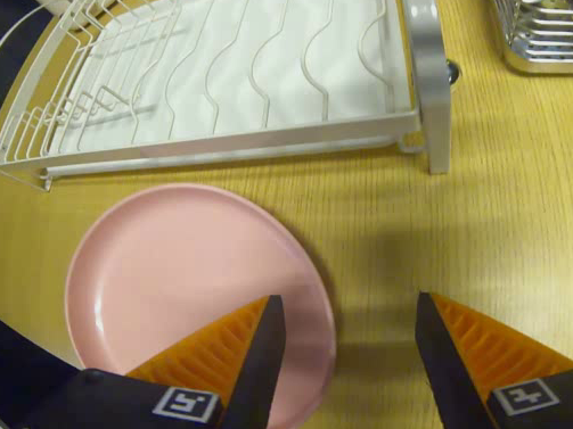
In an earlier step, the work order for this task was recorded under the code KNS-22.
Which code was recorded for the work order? KNS-22
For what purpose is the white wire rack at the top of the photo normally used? Drying washed dishes
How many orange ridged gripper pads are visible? There are two orange ridged gripper pads.
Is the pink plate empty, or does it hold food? Empty
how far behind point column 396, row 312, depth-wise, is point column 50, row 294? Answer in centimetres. 12.6 centimetres
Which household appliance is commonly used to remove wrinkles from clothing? An iron
